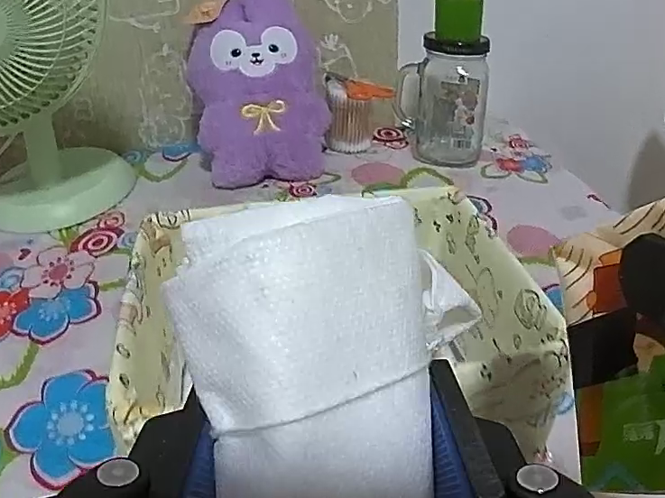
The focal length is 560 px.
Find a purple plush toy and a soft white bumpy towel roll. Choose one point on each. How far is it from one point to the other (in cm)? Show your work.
Purple plush toy: at (253, 61), depth: about 54.9 cm
Soft white bumpy towel roll: at (309, 314), depth: about 9.4 cm
Gap across the image: about 19.6 cm
Depth gap = 54.9 - 9.4 = 45.5 cm
Straight-line distance = sqrt(gap across the image^2 + depth gap^2) = sqrt(19.6^2 + 45.5^2) = 49.5 cm
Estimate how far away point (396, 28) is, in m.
0.660
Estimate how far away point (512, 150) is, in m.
0.644
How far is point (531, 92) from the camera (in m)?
0.737
